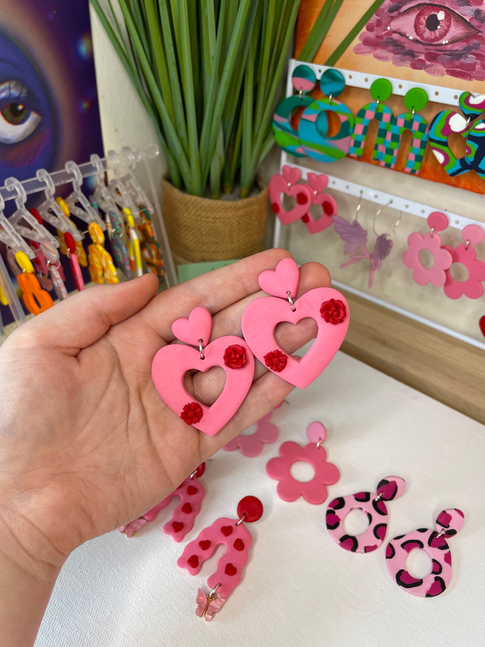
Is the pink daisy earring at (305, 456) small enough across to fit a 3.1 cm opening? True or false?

false

